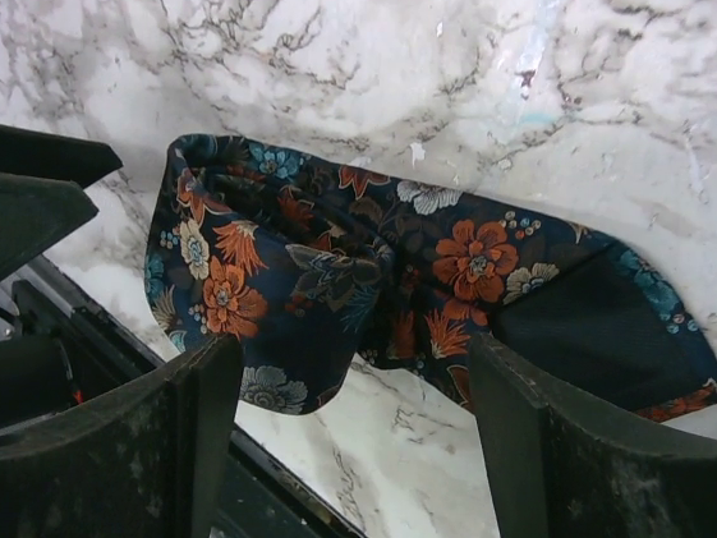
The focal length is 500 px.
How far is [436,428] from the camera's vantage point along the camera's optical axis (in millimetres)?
204

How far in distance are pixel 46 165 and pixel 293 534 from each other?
0.743 ft

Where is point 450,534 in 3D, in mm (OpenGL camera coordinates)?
(39, -112, -207)

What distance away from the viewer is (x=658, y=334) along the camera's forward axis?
143 millimetres

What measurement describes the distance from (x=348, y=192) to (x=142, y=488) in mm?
143

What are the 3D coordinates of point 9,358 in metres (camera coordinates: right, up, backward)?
(-0.248, -0.064, -0.357)

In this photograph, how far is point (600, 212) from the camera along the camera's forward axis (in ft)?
0.510

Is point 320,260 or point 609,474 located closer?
point 609,474

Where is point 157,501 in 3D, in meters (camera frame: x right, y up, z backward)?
(-0.037, -0.043, -0.092)

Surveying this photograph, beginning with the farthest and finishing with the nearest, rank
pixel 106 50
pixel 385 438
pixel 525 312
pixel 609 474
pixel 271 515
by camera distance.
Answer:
pixel 106 50, pixel 271 515, pixel 385 438, pixel 525 312, pixel 609 474

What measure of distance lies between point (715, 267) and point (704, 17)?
6.8 cm

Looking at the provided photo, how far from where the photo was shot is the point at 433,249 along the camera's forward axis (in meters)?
0.183

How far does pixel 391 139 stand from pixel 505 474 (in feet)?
0.441

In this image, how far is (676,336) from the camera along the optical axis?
0.141 m

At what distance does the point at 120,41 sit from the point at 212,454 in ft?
0.913

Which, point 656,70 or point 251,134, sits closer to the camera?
point 656,70

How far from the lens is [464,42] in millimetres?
175

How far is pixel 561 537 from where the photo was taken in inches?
2.87

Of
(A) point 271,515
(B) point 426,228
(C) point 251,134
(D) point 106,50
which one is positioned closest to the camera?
(B) point 426,228

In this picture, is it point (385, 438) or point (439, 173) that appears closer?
point (439, 173)

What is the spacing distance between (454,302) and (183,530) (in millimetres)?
112

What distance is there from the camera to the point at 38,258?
0.422m

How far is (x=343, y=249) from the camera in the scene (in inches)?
7.75
